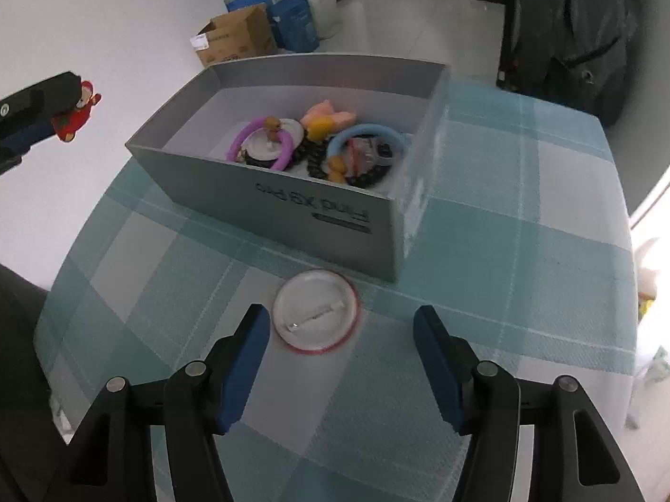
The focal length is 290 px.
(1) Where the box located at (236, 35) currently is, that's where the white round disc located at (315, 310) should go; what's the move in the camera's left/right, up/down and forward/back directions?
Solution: left: 0.363 m, up: 0.738 m, forward: 0.669 m
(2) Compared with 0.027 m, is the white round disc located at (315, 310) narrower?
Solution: nope
